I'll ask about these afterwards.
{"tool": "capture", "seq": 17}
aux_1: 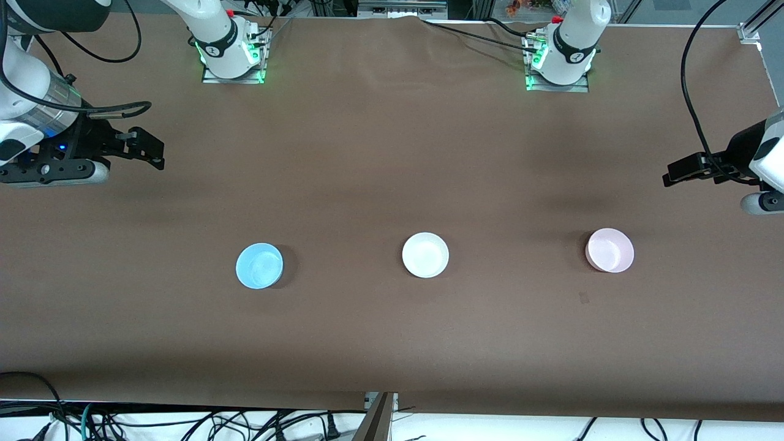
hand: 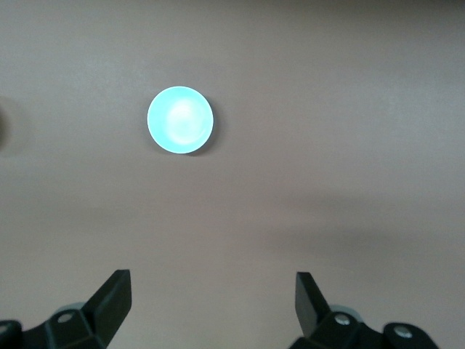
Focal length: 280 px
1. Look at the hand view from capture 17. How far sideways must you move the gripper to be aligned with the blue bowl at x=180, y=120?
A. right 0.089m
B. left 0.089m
B.
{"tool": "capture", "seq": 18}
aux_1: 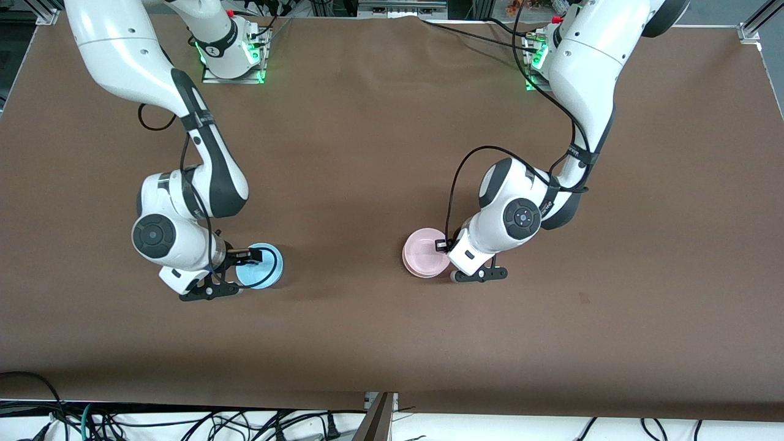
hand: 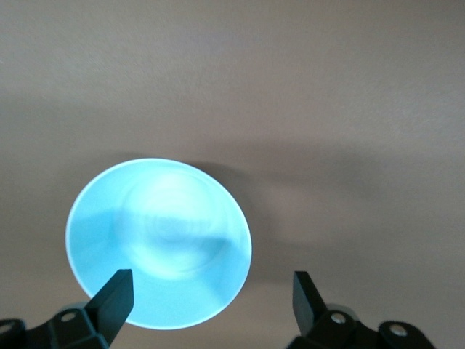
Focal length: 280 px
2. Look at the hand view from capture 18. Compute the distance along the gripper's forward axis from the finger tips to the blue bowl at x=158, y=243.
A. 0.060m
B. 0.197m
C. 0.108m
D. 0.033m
A.
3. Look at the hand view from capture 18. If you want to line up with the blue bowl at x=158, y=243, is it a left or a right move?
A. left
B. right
A.
